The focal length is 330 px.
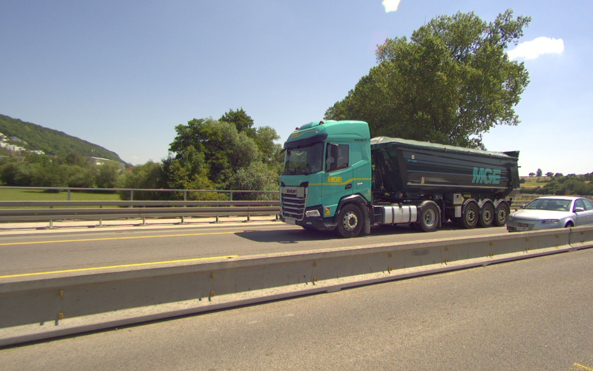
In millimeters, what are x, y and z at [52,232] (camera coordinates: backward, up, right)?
(-9587, -1323, -7055)

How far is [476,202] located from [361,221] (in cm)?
656

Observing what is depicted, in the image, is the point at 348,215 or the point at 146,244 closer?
the point at 146,244

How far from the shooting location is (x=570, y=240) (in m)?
9.05

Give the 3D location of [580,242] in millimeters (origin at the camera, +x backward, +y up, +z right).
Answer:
(-9281, -1538, 8052)

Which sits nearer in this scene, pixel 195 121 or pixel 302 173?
pixel 302 173

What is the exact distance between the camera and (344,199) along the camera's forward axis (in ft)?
33.9

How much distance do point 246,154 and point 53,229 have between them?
45.8m

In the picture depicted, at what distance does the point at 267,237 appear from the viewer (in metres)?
9.61

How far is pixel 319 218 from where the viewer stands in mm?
10050

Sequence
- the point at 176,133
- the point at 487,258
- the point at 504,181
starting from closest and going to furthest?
the point at 487,258
the point at 504,181
the point at 176,133

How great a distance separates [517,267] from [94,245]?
9.19 meters

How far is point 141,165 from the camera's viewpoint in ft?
170

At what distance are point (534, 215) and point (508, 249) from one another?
4.74m

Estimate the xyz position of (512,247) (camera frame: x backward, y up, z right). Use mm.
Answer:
(-7521, -1367, 4942)

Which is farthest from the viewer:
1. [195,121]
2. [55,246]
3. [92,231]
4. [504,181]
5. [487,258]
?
[195,121]

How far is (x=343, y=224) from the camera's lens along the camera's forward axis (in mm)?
10319

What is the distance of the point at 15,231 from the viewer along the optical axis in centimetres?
934

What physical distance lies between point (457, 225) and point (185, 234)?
35.6ft

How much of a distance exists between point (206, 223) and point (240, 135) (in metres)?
45.0

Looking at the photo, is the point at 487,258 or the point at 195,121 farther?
the point at 195,121

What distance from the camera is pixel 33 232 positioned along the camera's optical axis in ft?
31.4

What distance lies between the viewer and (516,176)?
50.4ft
